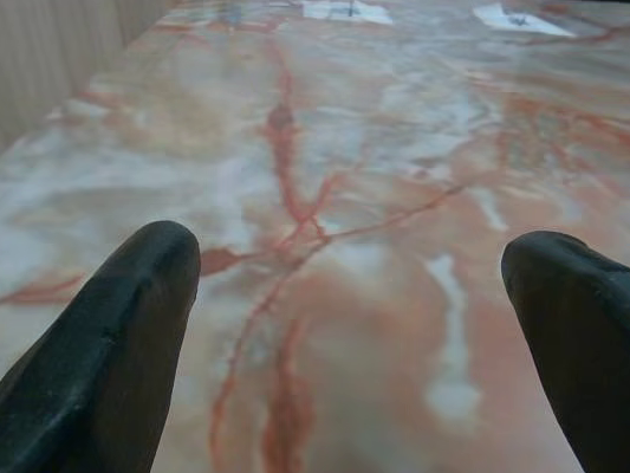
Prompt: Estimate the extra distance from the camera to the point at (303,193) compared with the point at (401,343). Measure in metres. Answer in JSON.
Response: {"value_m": 0.071}

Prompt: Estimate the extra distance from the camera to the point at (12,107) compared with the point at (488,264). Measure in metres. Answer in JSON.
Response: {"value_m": 0.639}

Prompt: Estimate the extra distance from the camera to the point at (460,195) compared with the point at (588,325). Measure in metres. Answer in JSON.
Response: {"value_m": 0.159}

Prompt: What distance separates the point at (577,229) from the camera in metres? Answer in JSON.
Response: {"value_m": 0.215}

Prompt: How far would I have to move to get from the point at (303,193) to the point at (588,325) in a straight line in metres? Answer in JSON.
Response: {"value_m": 0.164}

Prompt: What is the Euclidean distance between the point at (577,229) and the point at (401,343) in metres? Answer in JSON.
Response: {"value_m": 0.115}

